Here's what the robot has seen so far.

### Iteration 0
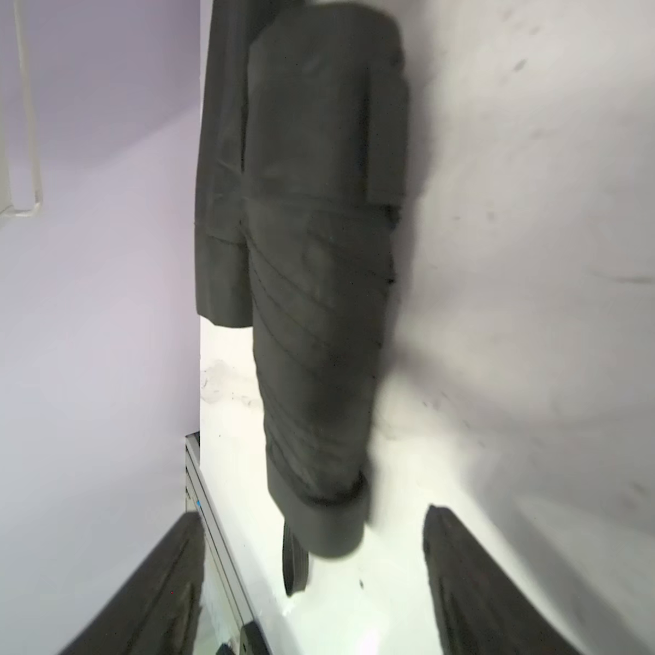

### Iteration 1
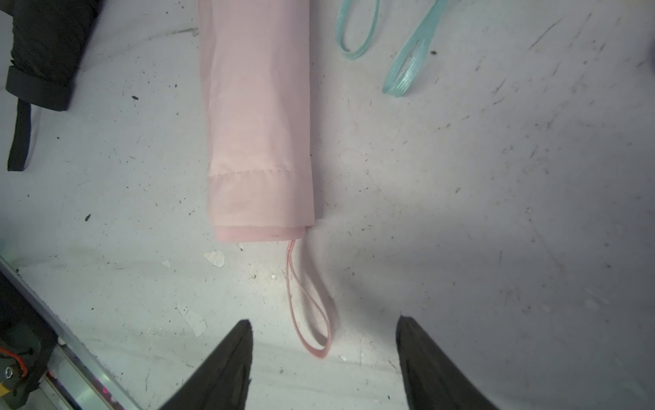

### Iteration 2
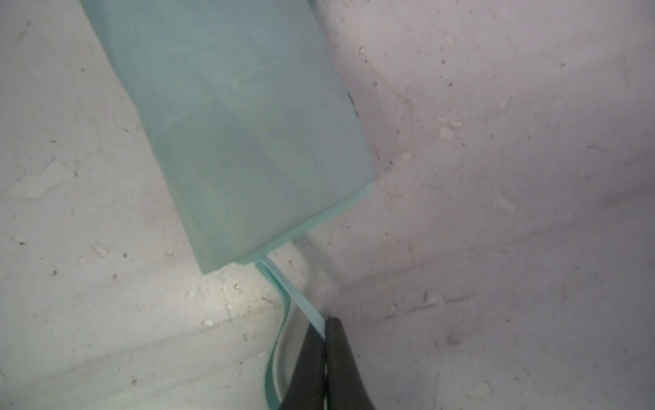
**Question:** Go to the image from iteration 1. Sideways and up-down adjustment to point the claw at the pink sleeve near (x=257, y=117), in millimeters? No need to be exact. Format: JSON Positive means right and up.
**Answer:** {"right_mm": -39, "up_mm": 70}

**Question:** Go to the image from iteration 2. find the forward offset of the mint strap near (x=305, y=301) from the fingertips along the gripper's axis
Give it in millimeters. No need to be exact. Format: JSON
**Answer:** {"answer_mm": 7}

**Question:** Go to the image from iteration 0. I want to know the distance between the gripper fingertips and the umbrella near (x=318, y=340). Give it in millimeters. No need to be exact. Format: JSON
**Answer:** {"answer_mm": 49}

